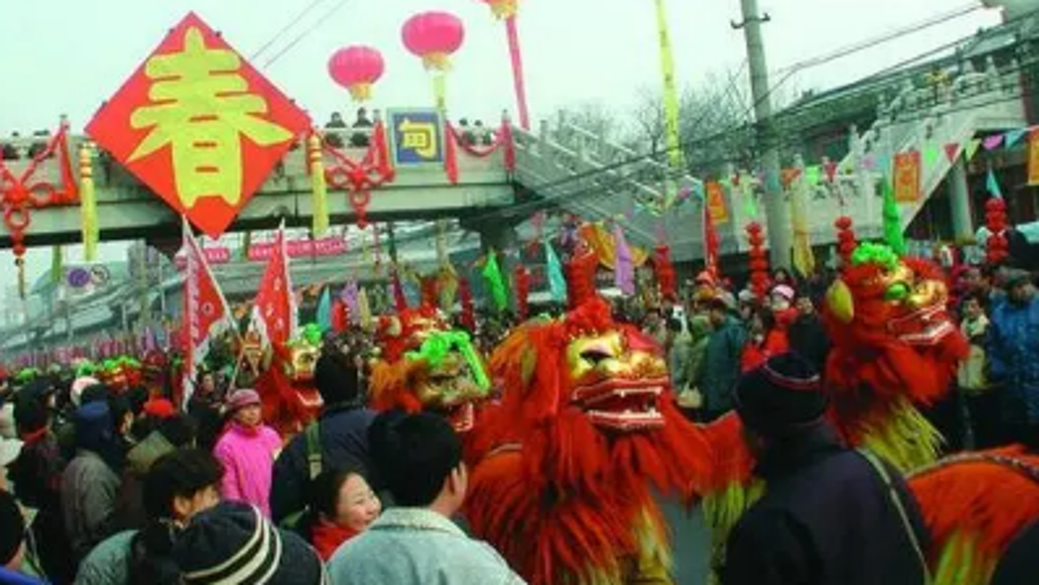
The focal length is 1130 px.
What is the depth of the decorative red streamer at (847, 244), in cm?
679.5
